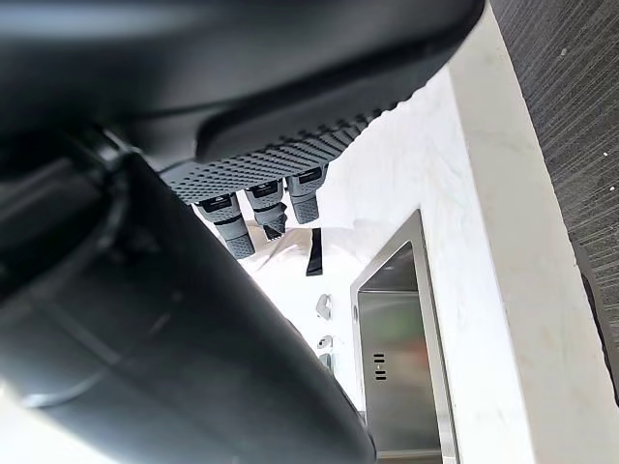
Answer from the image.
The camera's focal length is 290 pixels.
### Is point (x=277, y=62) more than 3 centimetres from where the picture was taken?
Yes

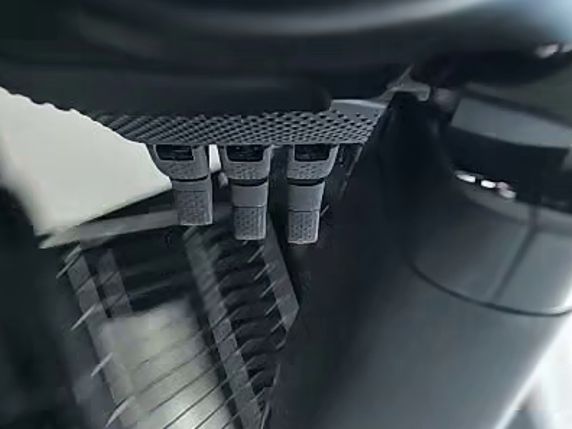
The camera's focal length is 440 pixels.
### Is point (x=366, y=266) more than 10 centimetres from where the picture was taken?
No

